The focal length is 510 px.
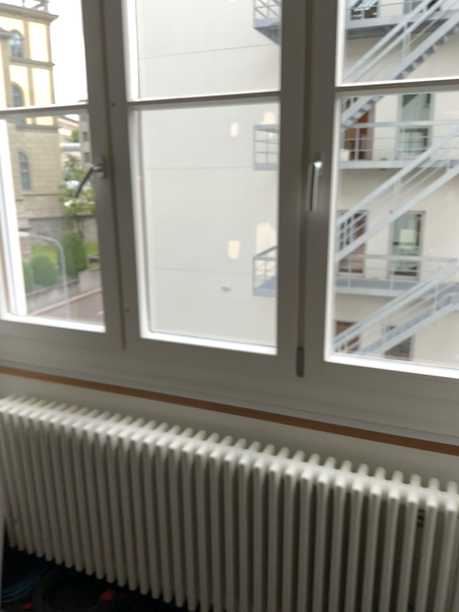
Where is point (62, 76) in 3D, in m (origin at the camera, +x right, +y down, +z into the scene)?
(-0.74, -0.99, 2.29)

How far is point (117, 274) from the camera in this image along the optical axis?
1.69 metres

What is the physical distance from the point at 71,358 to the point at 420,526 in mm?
1270

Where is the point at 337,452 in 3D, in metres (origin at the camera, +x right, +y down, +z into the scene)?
(0.32, 0.45, 1.51)

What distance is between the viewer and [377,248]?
4.86m

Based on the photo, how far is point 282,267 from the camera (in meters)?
1.51

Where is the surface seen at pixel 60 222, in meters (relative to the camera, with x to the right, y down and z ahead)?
(-0.78, -0.36, 2.38)

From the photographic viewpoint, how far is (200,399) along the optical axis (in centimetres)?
170

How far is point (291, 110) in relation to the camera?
1.33m

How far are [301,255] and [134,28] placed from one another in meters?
0.81

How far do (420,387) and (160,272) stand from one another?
8.27ft

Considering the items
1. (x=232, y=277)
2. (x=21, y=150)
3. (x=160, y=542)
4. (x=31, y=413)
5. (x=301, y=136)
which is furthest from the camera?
(x=232, y=277)

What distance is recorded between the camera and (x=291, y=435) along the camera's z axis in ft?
5.15

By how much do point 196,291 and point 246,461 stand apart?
7.50ft

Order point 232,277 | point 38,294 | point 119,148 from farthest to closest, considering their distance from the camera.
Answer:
1. point 232,277
2. point 38,294
3. point 119,148

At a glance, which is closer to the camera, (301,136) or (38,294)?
(301,136)

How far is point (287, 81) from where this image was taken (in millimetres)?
1317

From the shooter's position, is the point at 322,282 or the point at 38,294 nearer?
the point at 322,282

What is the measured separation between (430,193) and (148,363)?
5.93ft

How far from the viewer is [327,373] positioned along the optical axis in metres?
1.50

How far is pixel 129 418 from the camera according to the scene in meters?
1.76

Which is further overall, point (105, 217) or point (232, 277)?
point (232, 277)

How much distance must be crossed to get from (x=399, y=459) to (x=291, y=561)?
44 centimetres
